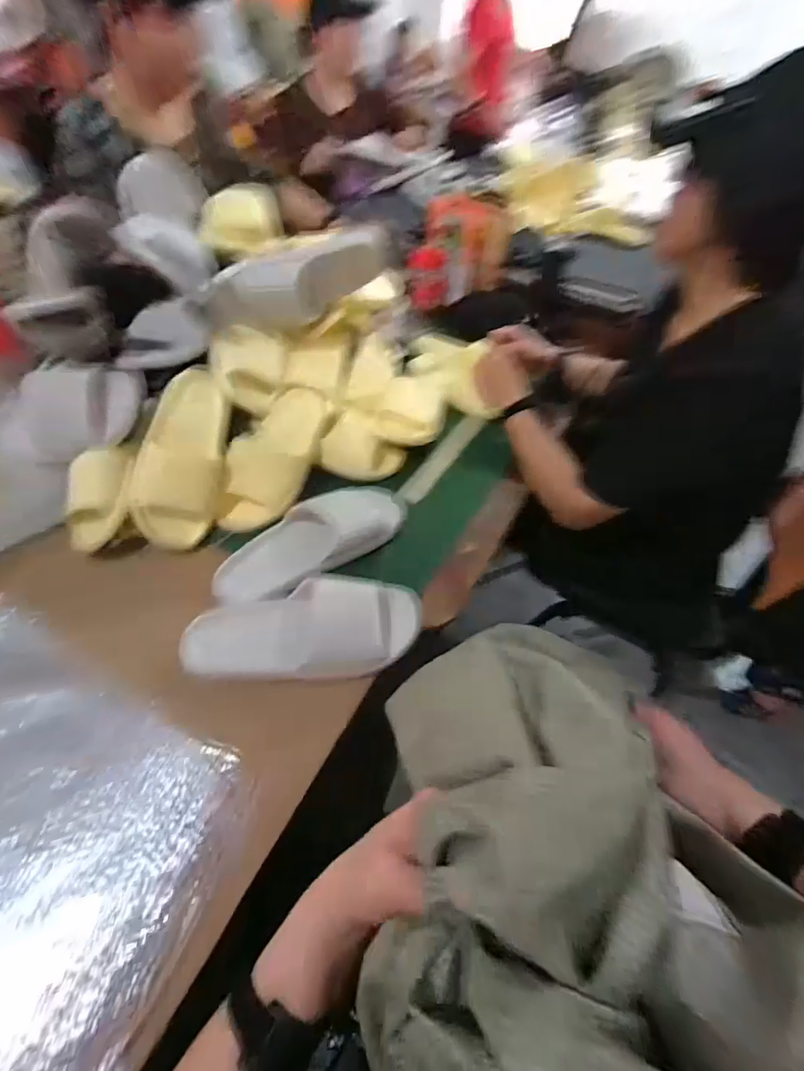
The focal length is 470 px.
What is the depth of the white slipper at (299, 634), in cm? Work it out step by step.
Edge pixels: (185, 628), (421, 627)
True span parallel to the image plane ≈ 28.2 cm
Span in the image = √((421 - 185)² + (628 - 627)²) = 236 px
Depth = focal length · true span / span in the image = 470 · 28.2 / 236 = 56.2 cm
